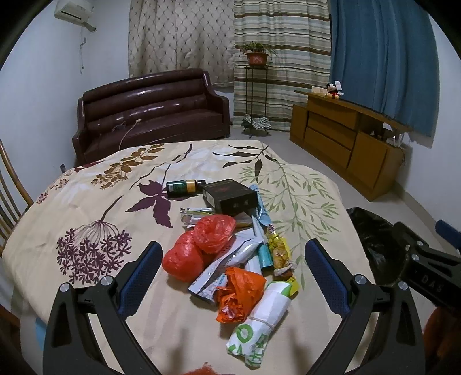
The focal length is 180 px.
A card covers exactly one half of the image, left or right. Which half must it be if the part of the floral cloth at (x=93, y=221) is hidden? Answer: left
If the image is split into two equal columns numbered 0 and 1 from the right, which holds the floral cloth at (x=93, y=221), column 0 or column 1? Answer: column 1
